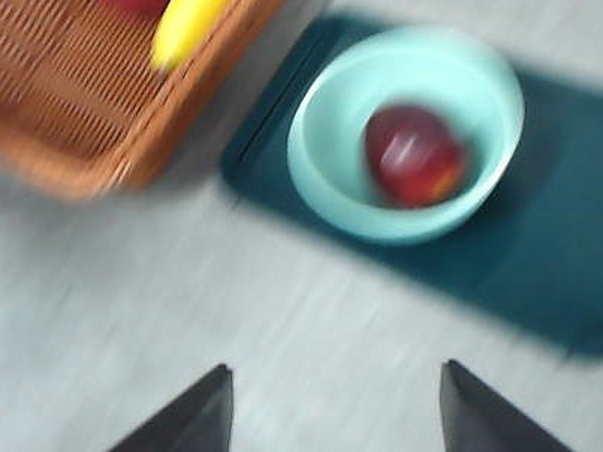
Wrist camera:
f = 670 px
Input: To point my fingers straight at the green bowl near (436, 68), up or down in my image? Reply in plain English.
Output: Should be up.
Input: Lateral shift needed to align the end effector with the dark tray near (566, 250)? Reply in plain English.
Output: That's 12.6cm to the right.
Input: How should I move, left or right, to get my gripper in line with the green bowl? Reply in plain English.
Output: Right.
Input: Along the gripper's axis, how far is the green bowl ahead of the jaws? Reply in plain English.
Output: Estimated 28.8cm.
Input: How far must you still advance to be level with the dark tray? Reply in plain English.
Output: Roughly 23.3cm.
